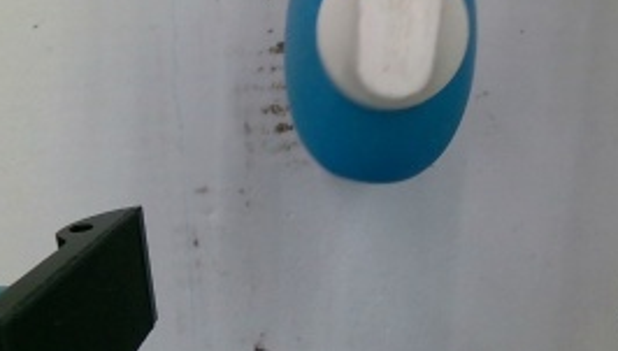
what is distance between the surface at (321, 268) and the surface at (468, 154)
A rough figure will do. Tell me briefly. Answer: Around 11 centimeters, point to point.
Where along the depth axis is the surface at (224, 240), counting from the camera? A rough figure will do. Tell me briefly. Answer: Roughly 30 centimeters from the viewpoint.
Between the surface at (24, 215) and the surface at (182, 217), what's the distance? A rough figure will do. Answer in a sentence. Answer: That's roughly 9 centimeters.
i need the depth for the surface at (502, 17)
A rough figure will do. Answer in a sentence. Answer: I'd estimate 29 centimeters.
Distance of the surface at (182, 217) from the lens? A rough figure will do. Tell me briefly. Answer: Approximately 31 centimeters.
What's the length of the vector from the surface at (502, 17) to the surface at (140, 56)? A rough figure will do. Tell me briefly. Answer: Estimated: 21 centimeters.
